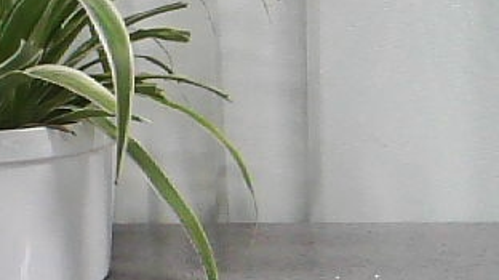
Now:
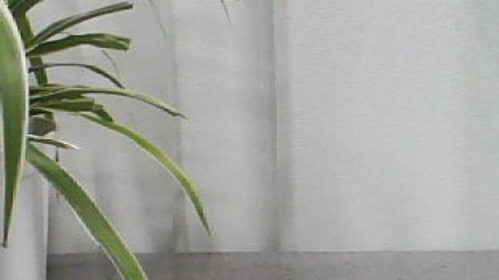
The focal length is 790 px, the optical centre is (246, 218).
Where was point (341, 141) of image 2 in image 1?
[365, 125]
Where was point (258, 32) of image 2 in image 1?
[293, 28]
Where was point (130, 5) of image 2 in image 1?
[184, 4]
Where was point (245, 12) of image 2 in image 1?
[283, 10]
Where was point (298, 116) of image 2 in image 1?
[327, 102]
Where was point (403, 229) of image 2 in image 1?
[420, 203]
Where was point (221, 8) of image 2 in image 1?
[262, 7]
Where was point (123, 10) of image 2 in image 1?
[179, 9]
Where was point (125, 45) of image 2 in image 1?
[186, 38]
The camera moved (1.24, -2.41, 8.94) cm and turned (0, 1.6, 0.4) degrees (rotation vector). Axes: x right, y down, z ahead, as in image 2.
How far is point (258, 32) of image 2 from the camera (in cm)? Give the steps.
In image 1: (293, 28)
Lens distortion: small
With the camera's turn undone = (293, 28) rotated by (0, -1.6, -0.4) degrees = (270, 28)
Shift in x = 270 - 258 = 12 px
Pixels from centre = 270 - 246 = 24 px
Depth = (focal length * move right - pixels from centre * move ahead) / shift = (790 * 1.24 - 24 * 8.94) / 12 = (979.6 - 214.56) / 12 = 765.04 / 12 = 63.8 cm
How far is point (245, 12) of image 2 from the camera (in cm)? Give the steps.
In image 1: (283, 10)
Lens distortion: small
With the camera's turn undone = (283, 10) rotated by (0, -1.6, -0.4) degrees = (259, 10)
Shift in x = 259 - 245 = 14 px
Pixels from centre = 259 - 246 = 13 px
Depth = (focal length * move right - pixels from centre * move ahead) / shift = (790 * 1.24 - 13 * 8.94) / 14 = (979.6 - 116.22) / 14 = 863.38 / 14 = 61.7 cm
